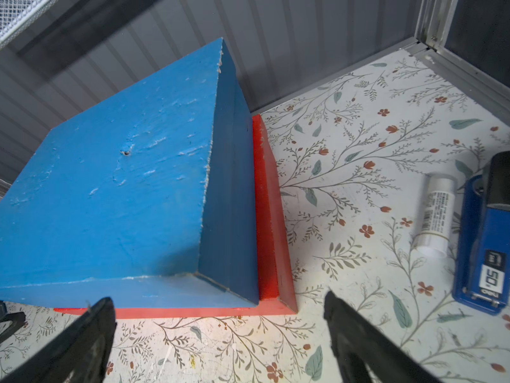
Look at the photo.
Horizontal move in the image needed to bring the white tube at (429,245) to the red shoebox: left.
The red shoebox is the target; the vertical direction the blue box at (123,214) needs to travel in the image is down.
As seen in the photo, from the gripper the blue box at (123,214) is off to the left.
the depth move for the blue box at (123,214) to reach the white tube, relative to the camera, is farther
